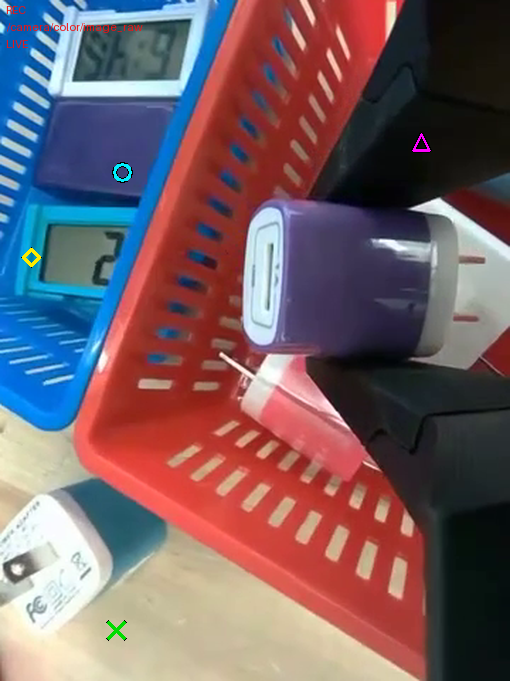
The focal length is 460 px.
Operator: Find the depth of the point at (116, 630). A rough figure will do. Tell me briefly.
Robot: 17 cm or so.
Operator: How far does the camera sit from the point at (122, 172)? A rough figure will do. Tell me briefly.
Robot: 16 cm from the camera.
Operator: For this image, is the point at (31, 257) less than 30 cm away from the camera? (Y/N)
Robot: Y
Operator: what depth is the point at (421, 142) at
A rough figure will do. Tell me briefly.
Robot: The camera is 7 cm from the point at (421, 142).
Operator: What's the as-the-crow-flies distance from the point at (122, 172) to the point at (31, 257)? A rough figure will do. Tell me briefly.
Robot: Somewhere around 5 cm.
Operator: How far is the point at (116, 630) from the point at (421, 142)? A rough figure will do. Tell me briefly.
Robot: Around 18 cm.
